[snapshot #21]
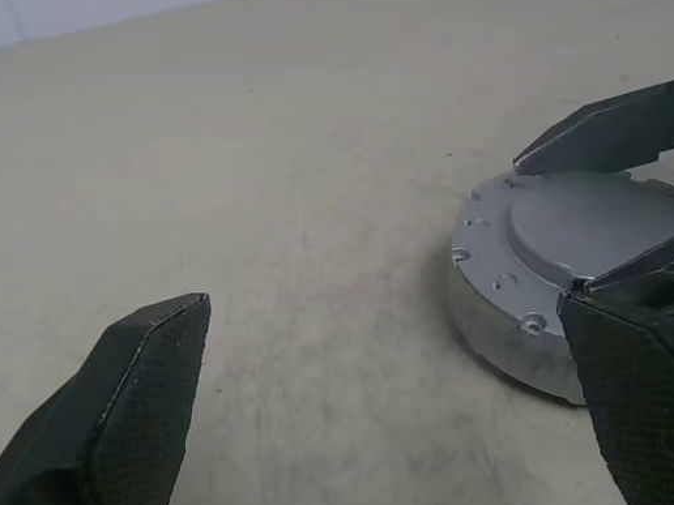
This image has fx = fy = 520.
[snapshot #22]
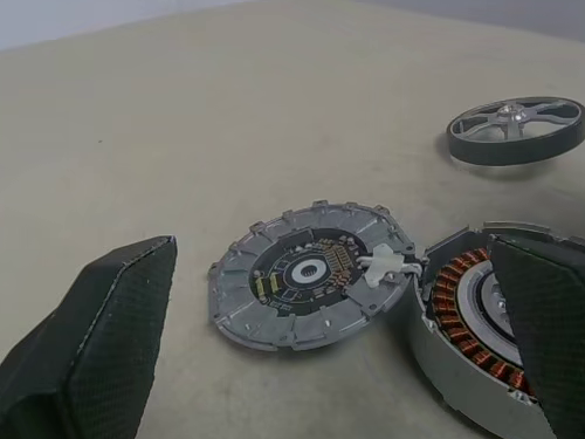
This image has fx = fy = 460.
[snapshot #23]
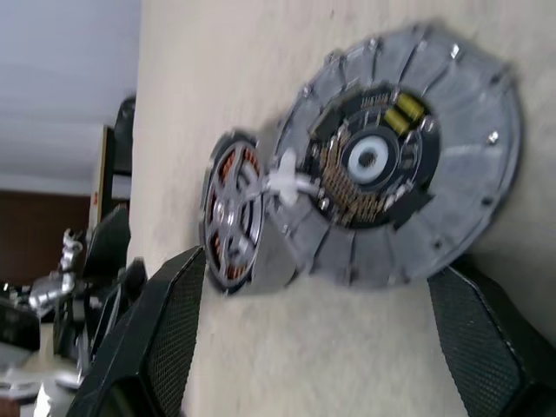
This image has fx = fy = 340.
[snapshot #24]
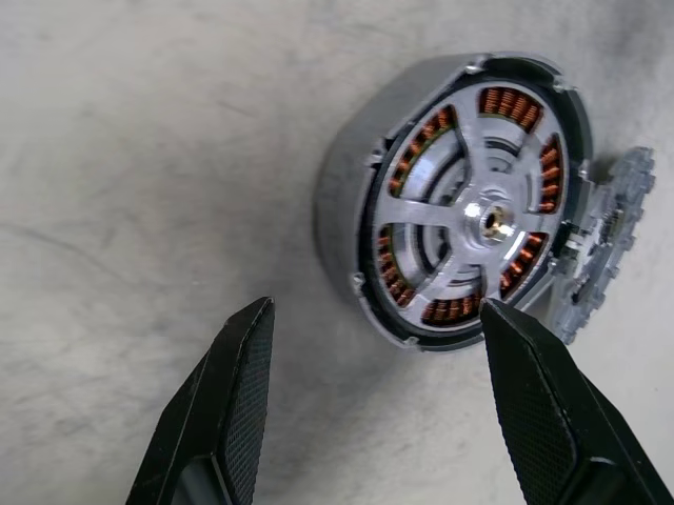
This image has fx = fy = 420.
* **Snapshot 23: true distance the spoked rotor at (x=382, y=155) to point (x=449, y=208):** 25 millimetres
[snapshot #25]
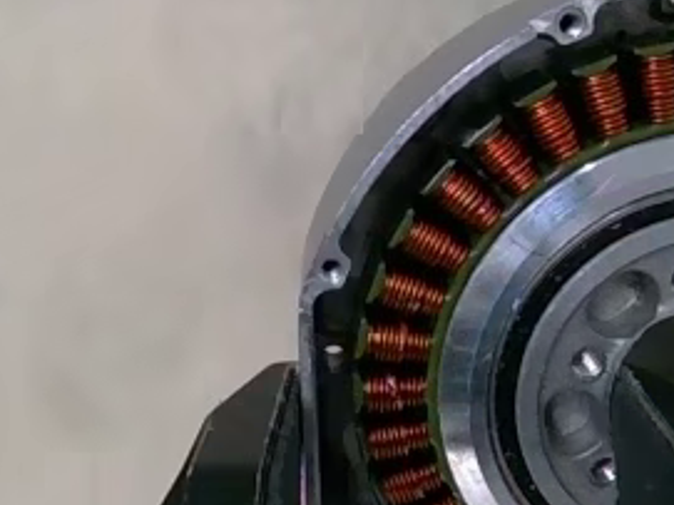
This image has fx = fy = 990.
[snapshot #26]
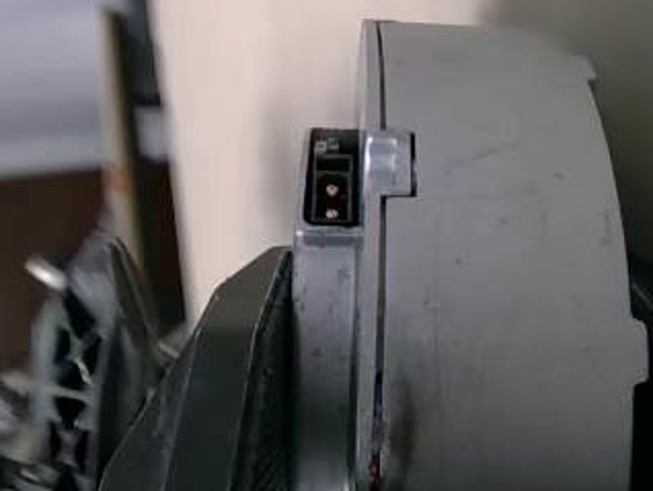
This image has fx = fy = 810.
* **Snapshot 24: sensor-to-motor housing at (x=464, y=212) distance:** 124 millimetres
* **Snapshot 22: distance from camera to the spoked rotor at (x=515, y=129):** 271 millimetres
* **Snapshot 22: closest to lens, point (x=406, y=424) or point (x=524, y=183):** Point (x=406, y=424)
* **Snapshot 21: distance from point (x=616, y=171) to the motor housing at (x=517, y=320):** 86 millimetres
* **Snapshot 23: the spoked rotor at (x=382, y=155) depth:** 101 millimetres
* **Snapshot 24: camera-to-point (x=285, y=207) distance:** 108 millimetres
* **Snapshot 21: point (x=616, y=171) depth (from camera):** 189 millimetres
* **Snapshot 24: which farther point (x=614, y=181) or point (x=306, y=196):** Point (x=614, y=181)
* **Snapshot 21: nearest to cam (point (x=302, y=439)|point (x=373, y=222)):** Point (x=302, y=439)
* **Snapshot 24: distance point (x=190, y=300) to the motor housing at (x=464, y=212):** 81 millimetres
